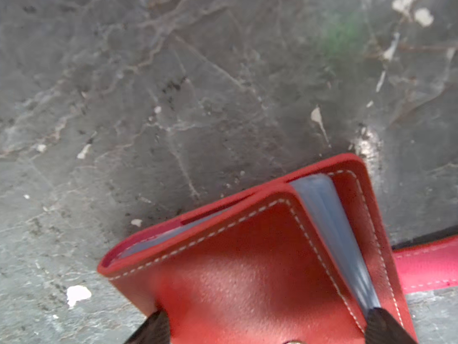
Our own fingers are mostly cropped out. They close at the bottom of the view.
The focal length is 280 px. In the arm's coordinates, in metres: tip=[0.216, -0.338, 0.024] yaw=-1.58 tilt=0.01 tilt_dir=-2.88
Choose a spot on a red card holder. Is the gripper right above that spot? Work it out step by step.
Red card holder: pixel (245, 282)
Going straight down, the gripper lands at: (266, 330)
Error right in the picture ≈ -0.006 m
Error up in the picture ≈ 0.022 m
Picture right, in the arm's axes = (cos(yaw), sin(yaw)) = (cos(-1.58), sin(-1.58)) = (-0.009, -1.000)
Picture up, in the arm's axes = (-sin(yaw), cos(yaw)) = (1.000, -0.009)
Move = error right * picture right + error up * picture up = -0.006 * (-0.009, -1.000) + 0.022 * (1.000, -0.009) = (0.022, 0.006) m
New position = tip + move = (0.216, -0.338) + (0.022, 0.006) = (0.238, -0.332) m
Length of the move = sqrt(0.022^2 + 0.006^2) = 0.023 m
Lined up (within 0.02 m)? 0.023 >= 0.02, so no
